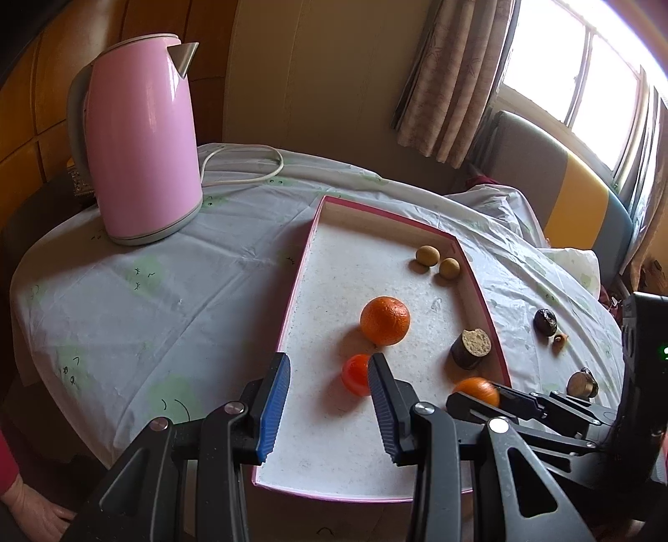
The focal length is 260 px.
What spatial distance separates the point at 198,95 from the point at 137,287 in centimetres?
140.8

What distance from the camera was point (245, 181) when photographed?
1.134ft

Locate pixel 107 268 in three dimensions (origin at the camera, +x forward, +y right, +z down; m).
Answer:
(0.205, -0.243, -0.025)

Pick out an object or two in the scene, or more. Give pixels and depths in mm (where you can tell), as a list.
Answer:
- pink kettle [139,138]: 167 mm
- dark cut stub [470,348]: 194 mm
- small red tomato [355,374]: 159 mm
- white cord [281,164]
- pink-rimmed shallow tray [299,267]

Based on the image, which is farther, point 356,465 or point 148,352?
point 148,352

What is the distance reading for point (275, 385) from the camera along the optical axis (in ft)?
0.28

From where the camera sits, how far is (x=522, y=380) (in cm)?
21.1

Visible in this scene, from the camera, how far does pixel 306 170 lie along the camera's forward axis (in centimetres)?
40.3

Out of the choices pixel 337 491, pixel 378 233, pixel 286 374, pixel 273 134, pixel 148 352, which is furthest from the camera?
pixel 273 134

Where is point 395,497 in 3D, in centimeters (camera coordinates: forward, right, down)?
(12.4, 4.4, 13.5)

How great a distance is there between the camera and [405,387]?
90 mm

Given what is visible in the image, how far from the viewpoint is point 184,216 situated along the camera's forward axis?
262mm

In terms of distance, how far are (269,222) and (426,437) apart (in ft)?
0.93

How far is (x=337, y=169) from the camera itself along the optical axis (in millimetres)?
404

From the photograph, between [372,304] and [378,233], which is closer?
[372,304]

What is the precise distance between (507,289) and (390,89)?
1123mm

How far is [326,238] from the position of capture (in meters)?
0.29

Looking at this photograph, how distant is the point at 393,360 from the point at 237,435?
157 millimetres
